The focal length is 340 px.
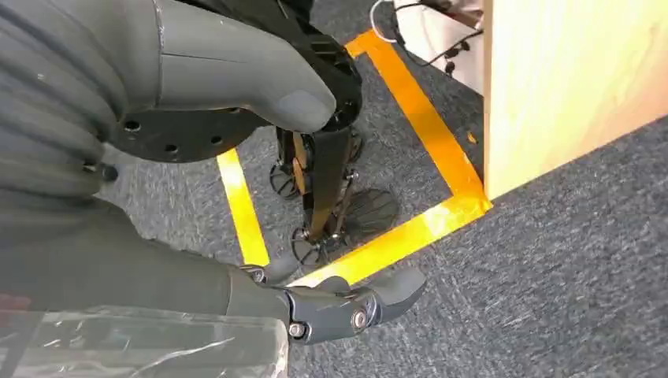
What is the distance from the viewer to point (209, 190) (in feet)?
2.78

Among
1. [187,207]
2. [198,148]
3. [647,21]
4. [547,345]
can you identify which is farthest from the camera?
[187,207]

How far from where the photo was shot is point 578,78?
1.215 ft

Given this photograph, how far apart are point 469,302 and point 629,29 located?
0.41m

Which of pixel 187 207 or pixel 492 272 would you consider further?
pixel 187 207

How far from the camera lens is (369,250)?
63.6 cm

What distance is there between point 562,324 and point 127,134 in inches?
23.74

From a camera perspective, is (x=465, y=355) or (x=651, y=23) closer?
(x=651, y=23)

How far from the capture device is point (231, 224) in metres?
0.79

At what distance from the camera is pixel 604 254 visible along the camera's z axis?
51.9 cm

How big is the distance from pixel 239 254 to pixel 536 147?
607 mm

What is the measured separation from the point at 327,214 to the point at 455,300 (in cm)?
25.6

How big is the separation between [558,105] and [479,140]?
242mm

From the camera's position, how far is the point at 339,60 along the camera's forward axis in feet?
1.06

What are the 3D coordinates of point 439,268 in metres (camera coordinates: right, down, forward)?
(0.182, 0.134, 0.586)

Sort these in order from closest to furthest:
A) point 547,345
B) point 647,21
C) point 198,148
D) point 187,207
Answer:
point 198,148 < point 647,21 < point 547,345 < point 187,207

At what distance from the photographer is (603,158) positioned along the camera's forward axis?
0.57m

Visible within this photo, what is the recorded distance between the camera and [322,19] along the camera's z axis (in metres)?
0.89

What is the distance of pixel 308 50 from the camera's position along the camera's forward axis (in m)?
0.29

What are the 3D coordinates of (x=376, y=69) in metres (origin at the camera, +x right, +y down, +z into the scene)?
(0.097, -0.279, 0.779)

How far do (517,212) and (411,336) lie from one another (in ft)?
0.91

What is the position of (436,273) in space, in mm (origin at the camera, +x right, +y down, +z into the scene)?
(176, 141, 585)

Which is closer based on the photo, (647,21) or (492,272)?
(647,21)
